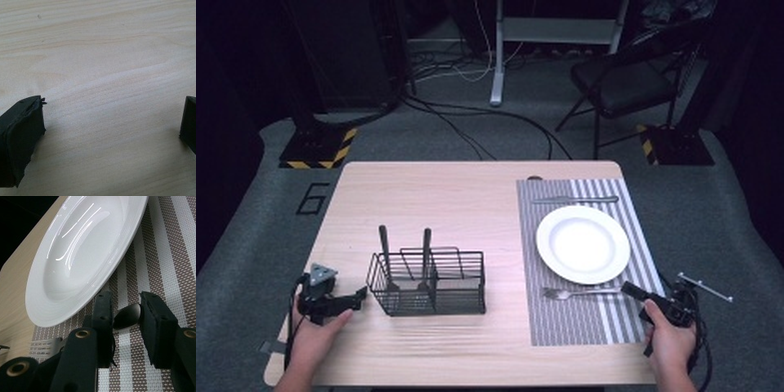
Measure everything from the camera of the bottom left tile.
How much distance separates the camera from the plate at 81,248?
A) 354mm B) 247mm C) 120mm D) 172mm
B
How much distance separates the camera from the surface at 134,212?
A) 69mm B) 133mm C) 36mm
B
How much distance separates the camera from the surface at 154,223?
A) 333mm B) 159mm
B
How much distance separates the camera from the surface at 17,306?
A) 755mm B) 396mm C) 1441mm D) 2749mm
B
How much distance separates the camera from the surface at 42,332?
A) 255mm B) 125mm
A
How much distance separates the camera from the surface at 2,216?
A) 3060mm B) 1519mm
B
